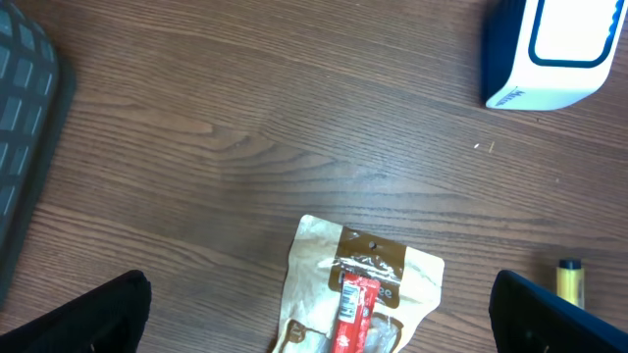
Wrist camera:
### Is the scanner near (549, 49) less than 0.1m from the camera? (Y/N)
N

### Between the spot at (580, 331) and the spot at (477, 79), what's closest to the camera?
the spot at (580, 331)

### Which is farther away in this picture, the spot at (516, 313) or the spot at (518, 19)?
the spot at (518, 19)

### distance camera the spot at (457, 232)
(Unit: m) Round it.
0.33m

